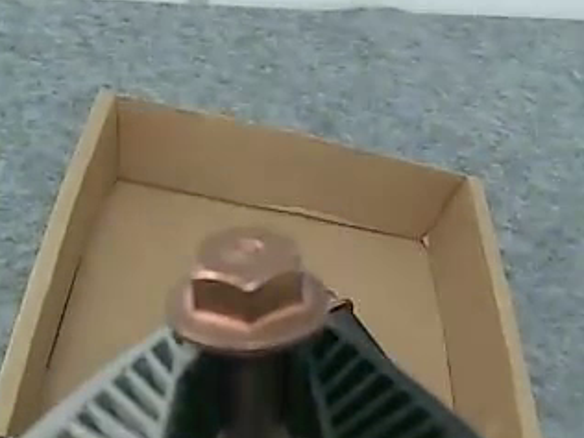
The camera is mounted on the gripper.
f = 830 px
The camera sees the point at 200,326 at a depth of 4.5 inches.
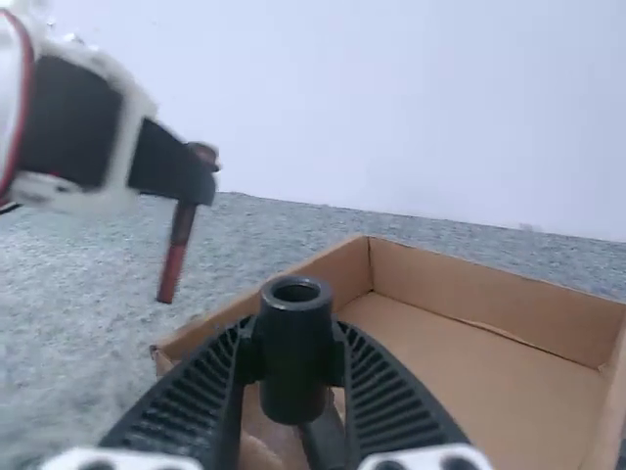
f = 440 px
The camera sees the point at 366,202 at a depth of 19.6 inches.
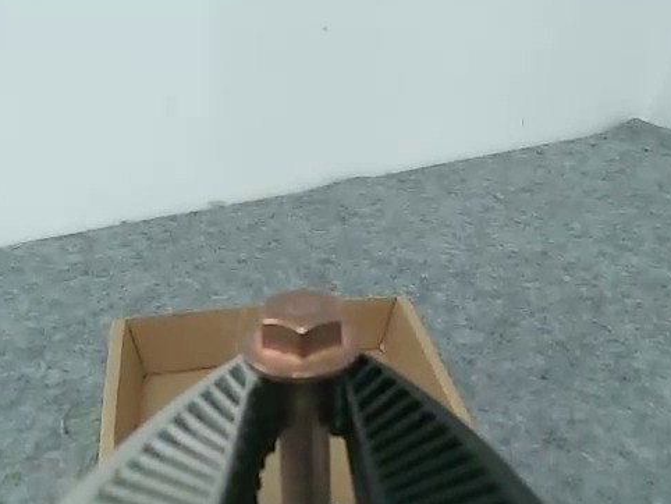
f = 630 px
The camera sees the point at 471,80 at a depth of 21.2 inches.
